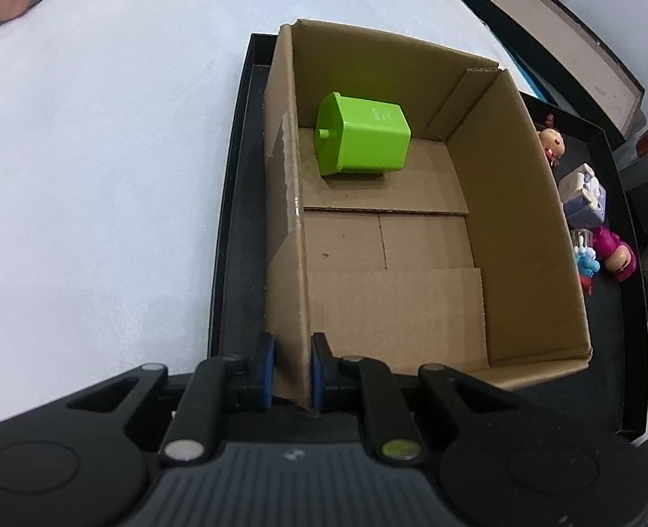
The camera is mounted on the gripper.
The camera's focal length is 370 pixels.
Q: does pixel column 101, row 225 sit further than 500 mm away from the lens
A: nope
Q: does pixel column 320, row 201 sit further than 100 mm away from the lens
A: yep
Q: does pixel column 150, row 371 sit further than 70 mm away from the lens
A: yep
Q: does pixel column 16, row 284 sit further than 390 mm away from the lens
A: nope
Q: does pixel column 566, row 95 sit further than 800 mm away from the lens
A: nope
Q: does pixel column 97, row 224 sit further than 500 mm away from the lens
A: nope
